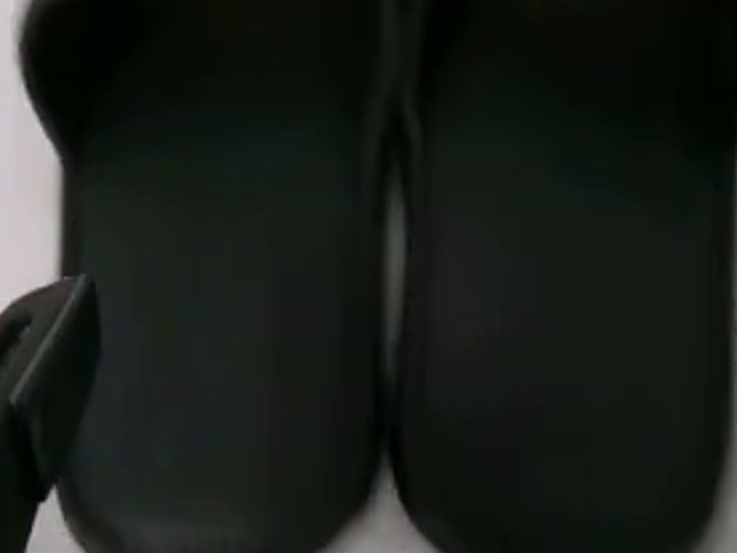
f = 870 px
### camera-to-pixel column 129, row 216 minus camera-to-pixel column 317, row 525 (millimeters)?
about 29 mm

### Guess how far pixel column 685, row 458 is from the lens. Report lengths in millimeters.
about 184 mm

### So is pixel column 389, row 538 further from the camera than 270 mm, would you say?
no

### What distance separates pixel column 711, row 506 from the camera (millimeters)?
about 181 mm

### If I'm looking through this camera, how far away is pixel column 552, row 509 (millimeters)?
about 182 mm

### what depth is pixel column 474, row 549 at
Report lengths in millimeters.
about 181 mm

